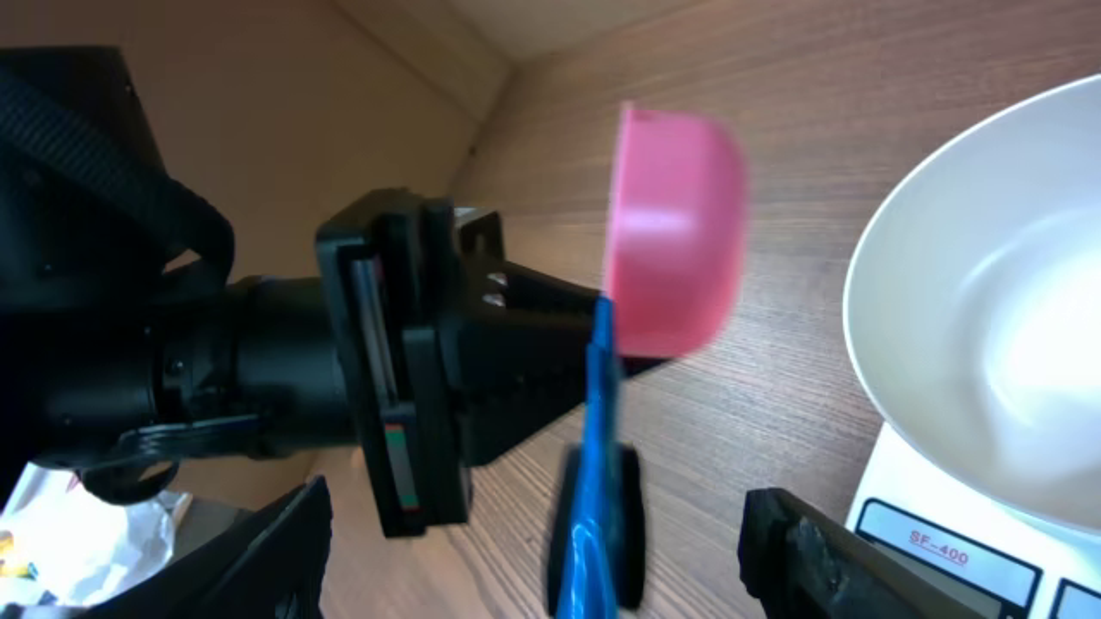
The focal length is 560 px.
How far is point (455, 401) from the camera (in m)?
0.159
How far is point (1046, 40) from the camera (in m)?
0.325
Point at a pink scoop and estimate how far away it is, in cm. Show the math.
Location: (675, 250)
Opposite edges: (664, 357), (688, 114)
Apparent span = sqrt((688 - 664)^2 + (357 - 114)^2) = 244 px
True span ≈ 6.7 cm
Distance from the camera = focal length * true span / apparent span = 560 * 6.7 / 244 = 15.4 cm
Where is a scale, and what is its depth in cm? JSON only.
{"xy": [1019, 568], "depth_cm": 22.7}
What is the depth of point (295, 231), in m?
0.753
